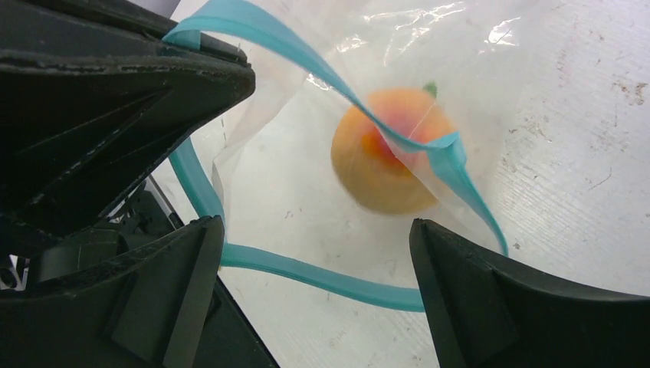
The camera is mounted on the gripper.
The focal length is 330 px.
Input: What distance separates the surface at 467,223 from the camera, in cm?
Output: 25.6 centimeters
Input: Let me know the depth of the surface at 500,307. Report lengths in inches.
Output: 3.0 inches
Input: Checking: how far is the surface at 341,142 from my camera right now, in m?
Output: 0.320 meters
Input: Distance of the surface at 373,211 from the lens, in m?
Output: 0.294 meters
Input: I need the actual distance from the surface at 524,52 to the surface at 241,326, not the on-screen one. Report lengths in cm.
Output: 35.7 centimeters
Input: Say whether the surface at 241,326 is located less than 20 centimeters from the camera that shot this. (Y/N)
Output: N
